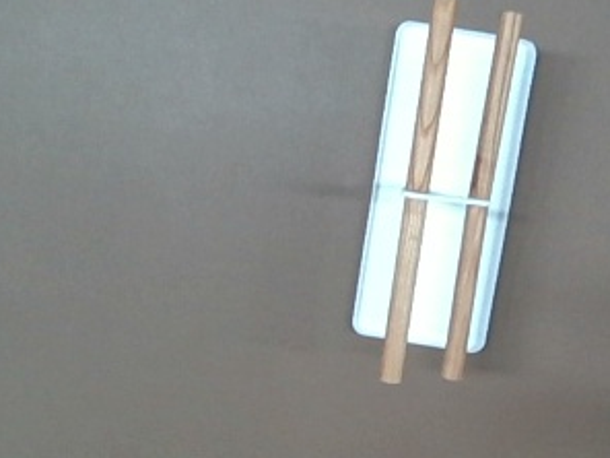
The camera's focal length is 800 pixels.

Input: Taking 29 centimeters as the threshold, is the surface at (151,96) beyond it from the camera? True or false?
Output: True.
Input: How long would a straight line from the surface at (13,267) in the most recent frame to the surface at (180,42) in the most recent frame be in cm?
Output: My estimate is 22.4 centimeters.
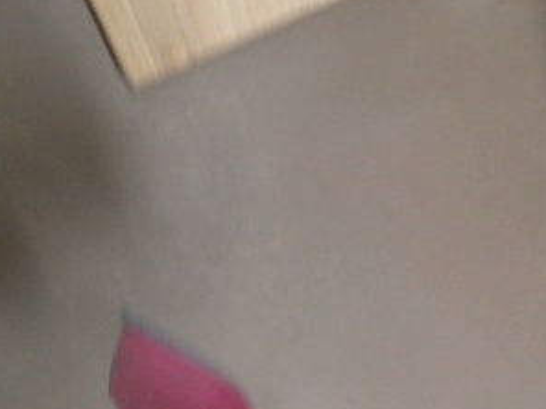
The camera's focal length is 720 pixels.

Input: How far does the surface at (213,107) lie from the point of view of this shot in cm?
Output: Estimated at 49.8 centimeters.
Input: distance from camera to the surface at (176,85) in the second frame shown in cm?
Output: Somewhere near 48.1 centimeters.
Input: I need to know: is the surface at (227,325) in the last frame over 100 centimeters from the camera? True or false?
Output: False.
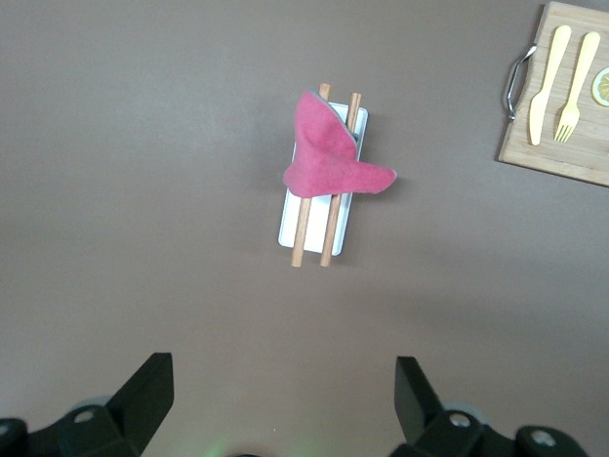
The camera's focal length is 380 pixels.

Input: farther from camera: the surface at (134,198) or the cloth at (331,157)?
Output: The surface at (134,198), I'd say.
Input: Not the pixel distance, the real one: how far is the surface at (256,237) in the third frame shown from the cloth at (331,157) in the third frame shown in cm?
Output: I get 21.8 centimeters.
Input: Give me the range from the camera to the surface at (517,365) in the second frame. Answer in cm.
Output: The depth is 76.7 centimeters.
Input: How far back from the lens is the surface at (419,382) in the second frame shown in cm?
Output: Around 70.6 centimeters.
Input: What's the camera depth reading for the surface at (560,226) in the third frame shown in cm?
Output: 61.3 centimeters.
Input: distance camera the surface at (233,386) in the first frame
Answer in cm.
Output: Estimated at 65.6 centimeters.
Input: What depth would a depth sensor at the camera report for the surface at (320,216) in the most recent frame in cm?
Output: The depth is 57.5 centimeters.
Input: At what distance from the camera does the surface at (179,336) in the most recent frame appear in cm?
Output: It's about 67.3 centimeters away.
